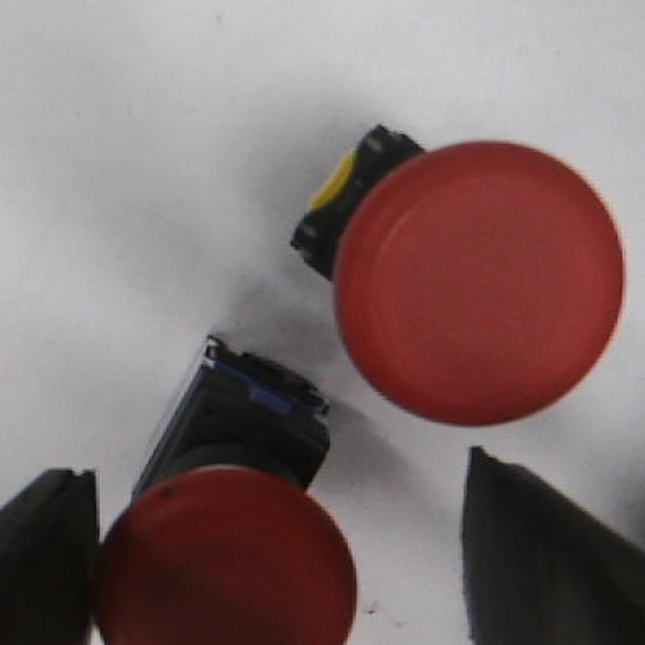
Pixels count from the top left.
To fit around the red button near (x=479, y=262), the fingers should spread 38 millimeters.
